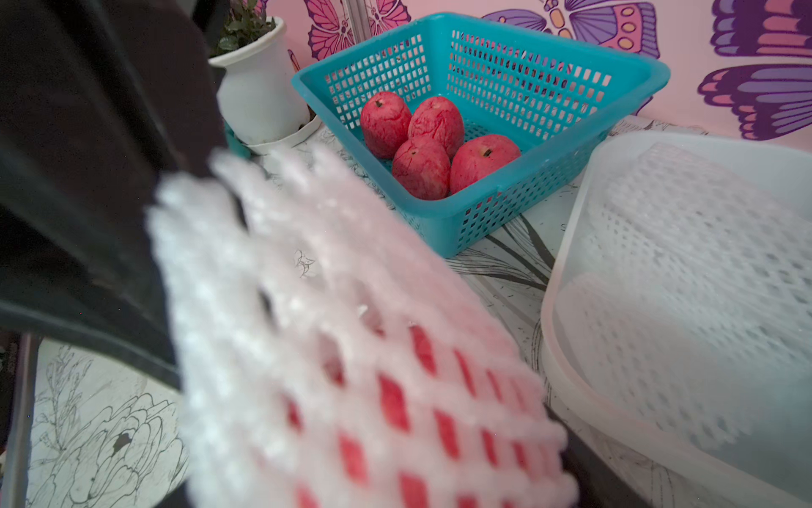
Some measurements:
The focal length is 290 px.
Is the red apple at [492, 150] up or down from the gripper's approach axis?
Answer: up
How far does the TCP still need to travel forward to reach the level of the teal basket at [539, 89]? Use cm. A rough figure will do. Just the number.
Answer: 32
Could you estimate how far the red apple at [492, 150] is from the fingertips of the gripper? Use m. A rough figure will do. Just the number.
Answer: 0.24
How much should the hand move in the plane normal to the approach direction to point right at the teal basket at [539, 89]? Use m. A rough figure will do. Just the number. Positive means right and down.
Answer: [0.16, -0.10]
